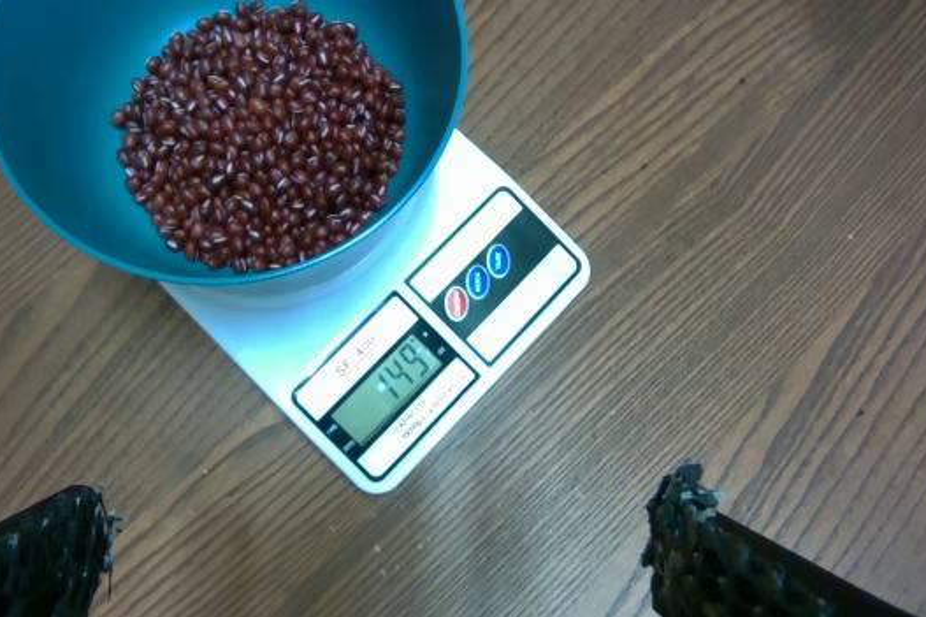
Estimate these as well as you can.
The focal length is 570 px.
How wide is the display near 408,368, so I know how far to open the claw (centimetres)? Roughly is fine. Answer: 2 centimetres
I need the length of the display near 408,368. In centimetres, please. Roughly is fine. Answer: 5 centimetres
